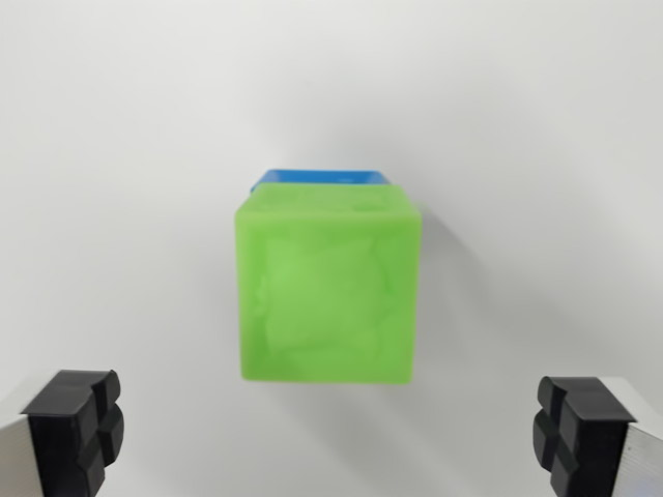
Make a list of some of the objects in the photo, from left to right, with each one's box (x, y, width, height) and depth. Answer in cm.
- green cube: [235, 182, 187, 201]; 15.6 cm
- blue block: [252, 170, 138, 22]; 24.0 cm

